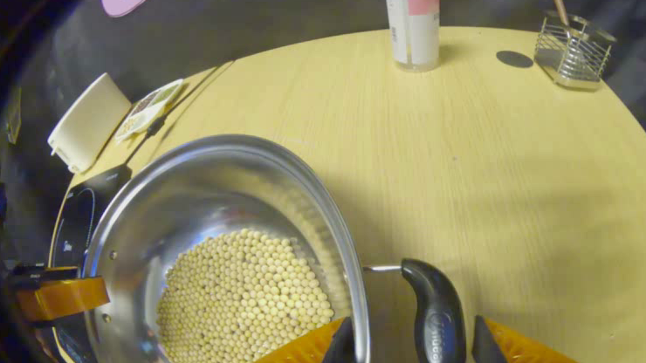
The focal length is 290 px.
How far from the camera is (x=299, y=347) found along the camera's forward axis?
110 mm

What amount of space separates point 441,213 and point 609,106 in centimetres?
30.6

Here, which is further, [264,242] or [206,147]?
[264,242]

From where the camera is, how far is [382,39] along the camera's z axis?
41.0cm

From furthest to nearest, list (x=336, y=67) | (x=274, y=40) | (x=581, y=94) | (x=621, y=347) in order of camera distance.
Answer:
1. (x=274, y=40)
2. (x=336, y=67)
3. (x=581, y=94)
4. (x=621, y=347)

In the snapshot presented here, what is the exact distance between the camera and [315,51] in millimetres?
439

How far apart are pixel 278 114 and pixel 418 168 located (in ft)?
0.65

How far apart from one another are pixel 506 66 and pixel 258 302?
0.42 metres

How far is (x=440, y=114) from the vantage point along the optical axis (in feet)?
0.87

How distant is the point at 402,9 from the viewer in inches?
10.01

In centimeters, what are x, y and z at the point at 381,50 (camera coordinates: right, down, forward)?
(7.2, -23.1, 38.5)

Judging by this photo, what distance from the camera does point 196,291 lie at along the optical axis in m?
0.23

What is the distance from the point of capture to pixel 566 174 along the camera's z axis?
0.18 metres

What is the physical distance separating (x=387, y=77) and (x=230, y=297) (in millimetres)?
325

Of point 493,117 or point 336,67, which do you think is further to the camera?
point 336,67

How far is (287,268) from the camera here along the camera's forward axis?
209 mm

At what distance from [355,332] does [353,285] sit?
0.084ft

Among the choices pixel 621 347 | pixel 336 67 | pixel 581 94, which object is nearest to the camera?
pixel 621 347

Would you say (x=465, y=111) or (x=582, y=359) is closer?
(x=582, y=359)

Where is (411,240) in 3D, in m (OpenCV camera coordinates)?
(0.065, 0.050, 0.196)

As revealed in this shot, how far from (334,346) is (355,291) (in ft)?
0.10

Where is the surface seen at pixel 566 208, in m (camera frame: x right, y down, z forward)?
(0.198, 0.020, 0.165)

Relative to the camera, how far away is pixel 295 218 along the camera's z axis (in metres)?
0.20
